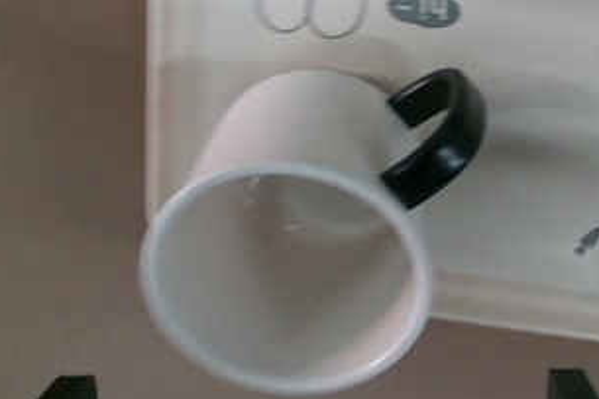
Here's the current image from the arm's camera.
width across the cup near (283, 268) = 78 mm
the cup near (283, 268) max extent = 121 mm
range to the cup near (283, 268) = 308 mm
